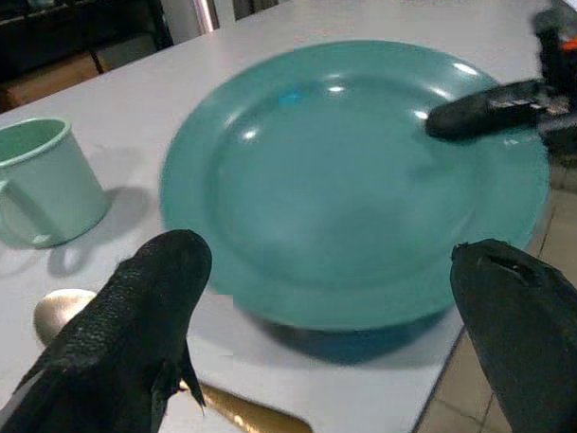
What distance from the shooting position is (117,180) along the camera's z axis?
14.74 inches

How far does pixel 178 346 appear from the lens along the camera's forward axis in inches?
3.08

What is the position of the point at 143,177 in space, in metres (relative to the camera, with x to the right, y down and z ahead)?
(-0.138, -0.037, 0.370)

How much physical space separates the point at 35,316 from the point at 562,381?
266 millimetres

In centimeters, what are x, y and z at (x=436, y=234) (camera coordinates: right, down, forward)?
(8.2, 1.0, 21.2)

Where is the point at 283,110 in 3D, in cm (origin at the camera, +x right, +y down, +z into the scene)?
(-0.4, -8.1, 29.6)

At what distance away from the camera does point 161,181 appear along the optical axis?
0.814 feet

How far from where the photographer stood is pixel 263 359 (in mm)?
201

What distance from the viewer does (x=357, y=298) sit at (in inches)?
7.34

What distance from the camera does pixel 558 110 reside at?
0.204 metres

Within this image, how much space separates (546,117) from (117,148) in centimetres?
40.0

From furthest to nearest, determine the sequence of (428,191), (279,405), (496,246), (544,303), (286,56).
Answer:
(286,56), (428,191), (279,405), (496,246), (544,303)

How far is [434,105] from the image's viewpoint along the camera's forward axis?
26.7 centimetres

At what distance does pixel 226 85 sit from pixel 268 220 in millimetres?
120

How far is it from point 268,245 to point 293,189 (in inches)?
1.84

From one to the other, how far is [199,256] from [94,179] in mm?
274

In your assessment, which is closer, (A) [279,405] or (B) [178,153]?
(A) [279,405]

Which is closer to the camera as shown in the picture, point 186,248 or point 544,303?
point 544,303

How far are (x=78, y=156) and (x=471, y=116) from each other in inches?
11.25

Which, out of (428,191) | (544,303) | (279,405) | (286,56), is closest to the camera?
(544,303)

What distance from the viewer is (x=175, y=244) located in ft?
0.287

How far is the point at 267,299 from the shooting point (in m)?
0.191

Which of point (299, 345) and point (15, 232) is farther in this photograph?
point (15, 232)
